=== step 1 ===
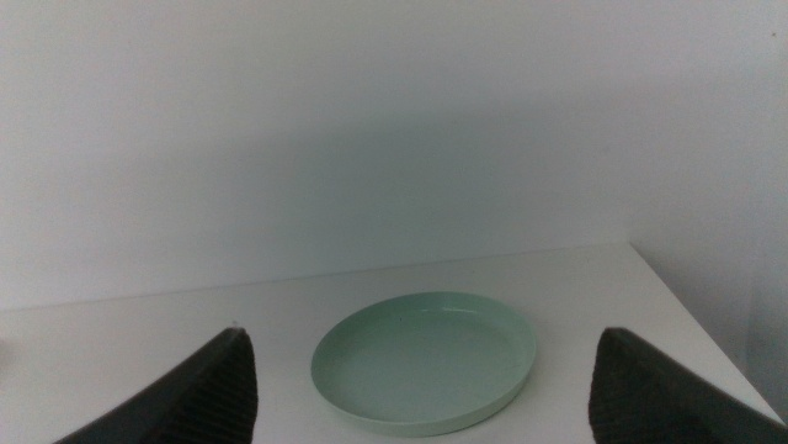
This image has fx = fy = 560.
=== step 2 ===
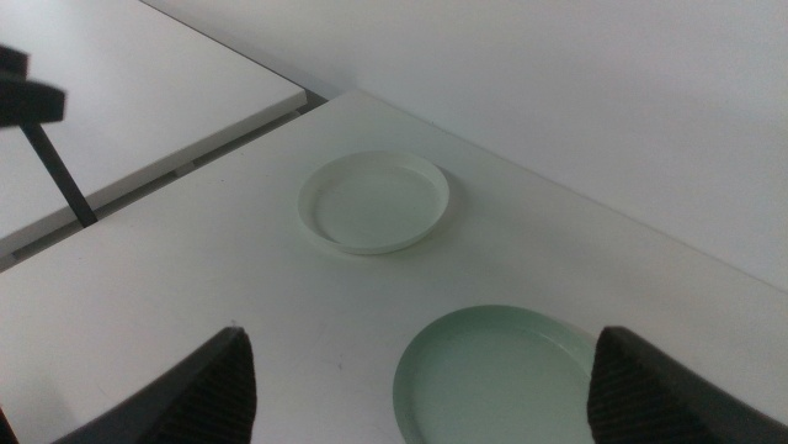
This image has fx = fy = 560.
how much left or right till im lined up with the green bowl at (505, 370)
right 3.7 in
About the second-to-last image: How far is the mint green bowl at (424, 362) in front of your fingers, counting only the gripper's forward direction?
~11.9 in
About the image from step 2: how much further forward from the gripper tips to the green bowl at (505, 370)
~13.0 in
